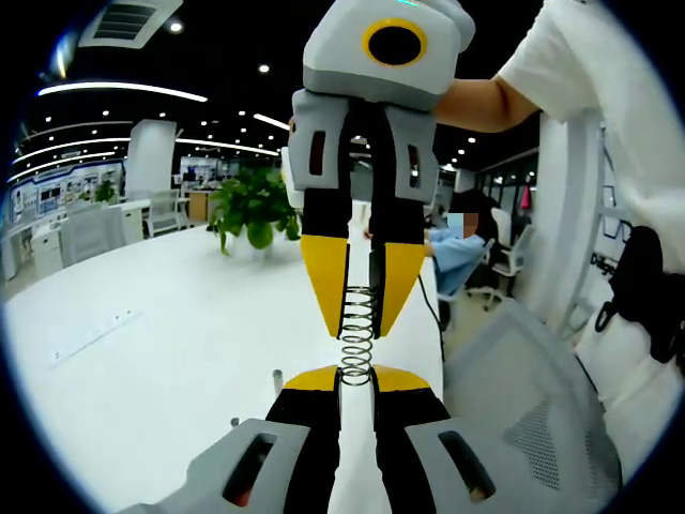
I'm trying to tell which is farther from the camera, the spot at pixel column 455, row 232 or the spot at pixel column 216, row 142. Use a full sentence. Between the spot at pixel column 455, row 232 and the spot at pixel column 216, row 142, the greater distance from the camera belongs to the spot at pixel column 216, row 142.
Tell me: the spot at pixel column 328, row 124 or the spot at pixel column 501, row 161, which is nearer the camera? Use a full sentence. Weighing the spot at pixel column 328, row 124 against the spot at pixel column 501, row 161 for camera distance, the nearer is the spot at pixel column 328, row 124.
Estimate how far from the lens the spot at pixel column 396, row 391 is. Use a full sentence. The spot at pixel column 396, row 391 lies at roughly 3.1 in from the camera.
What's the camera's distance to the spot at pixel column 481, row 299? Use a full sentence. From where the picture was taken, the spot at pixel column 481, row 299 is about 94.3 in away.
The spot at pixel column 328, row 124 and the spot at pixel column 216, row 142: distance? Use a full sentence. The Euclidean distance from the spot at pixel column 328, row 124 to the spot at pixel column 216, row 142 measures 267.0 in.
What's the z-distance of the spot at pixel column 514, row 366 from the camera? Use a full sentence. The spot at pixel column 514, row 366 has a depth from the camera of 8.8 in.
